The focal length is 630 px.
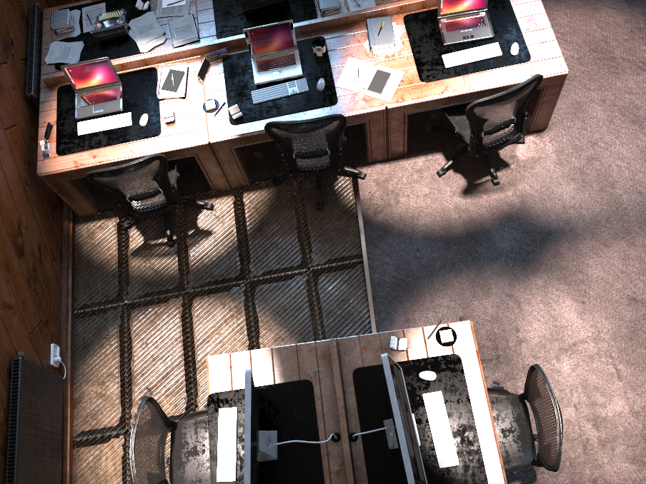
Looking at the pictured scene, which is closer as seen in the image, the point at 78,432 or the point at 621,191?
the point at 78,432

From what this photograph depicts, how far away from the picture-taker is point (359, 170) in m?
5.36

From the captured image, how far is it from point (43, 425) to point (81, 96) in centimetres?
258

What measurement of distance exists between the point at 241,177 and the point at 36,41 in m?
2.09

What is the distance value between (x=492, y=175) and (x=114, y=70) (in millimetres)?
3152

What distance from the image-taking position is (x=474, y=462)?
370 cm

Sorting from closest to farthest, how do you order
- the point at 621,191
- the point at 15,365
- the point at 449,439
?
the point at 449,439, the point at 15,365, the point at 621,191

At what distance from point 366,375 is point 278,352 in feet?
1.94

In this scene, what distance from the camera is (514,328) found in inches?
187

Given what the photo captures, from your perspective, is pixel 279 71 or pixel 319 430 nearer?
pixel 319 430

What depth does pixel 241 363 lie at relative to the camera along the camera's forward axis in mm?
4094

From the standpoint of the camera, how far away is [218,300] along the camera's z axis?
510cm

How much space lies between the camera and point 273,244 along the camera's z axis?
17.2ft

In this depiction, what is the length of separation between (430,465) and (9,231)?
3312 mm

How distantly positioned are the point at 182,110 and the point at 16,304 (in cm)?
190

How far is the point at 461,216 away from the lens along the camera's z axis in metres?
5.16

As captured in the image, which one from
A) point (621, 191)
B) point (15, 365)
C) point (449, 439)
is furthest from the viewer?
point (621, 191)

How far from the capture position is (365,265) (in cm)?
506

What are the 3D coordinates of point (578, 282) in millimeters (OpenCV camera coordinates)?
(1936, 307, 4828)

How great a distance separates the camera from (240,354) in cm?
412

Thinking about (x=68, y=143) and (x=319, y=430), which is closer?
(x=319, y=430)

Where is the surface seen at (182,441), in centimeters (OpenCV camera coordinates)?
(-94, 134, 421)

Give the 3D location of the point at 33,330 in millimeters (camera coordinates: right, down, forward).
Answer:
(-2131, 654, 4619)
